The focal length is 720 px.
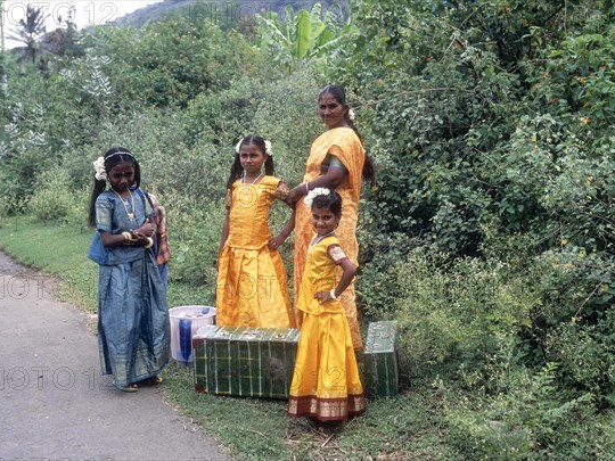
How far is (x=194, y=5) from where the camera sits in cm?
2094

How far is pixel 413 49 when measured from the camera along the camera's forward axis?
790cm

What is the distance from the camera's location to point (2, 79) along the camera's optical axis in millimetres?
29260

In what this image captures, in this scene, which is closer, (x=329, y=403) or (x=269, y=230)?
(x=329, y=403)

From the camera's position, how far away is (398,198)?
732 cm

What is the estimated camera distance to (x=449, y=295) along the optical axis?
238 inches

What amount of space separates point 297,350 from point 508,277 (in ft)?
5.96

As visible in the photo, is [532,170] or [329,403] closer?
[329,403]

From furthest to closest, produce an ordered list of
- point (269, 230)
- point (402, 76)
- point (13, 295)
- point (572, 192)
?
point (13, 295)
point (402, 76)
point (269, 230)
point (572, 192)

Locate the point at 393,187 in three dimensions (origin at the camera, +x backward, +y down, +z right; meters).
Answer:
(-7.48, -0.45, 0.89)

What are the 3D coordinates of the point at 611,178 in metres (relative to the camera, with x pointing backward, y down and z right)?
(-5.10, -0.37, 2.13)

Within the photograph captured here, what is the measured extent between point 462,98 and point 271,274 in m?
2.93

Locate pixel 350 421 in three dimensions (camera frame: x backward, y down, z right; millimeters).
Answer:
(-4940, 1304, 291)

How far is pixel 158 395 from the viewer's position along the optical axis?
5665mm

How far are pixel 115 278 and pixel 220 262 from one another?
912 mm

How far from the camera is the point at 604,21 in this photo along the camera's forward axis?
707 centimetres

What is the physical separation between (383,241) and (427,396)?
2.17m

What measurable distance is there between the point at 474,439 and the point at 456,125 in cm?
404

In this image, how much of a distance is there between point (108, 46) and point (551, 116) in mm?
14363

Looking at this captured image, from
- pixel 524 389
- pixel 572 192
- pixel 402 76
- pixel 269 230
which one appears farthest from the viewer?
pixel 402 76

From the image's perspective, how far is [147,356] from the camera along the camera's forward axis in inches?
231

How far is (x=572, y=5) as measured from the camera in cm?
740
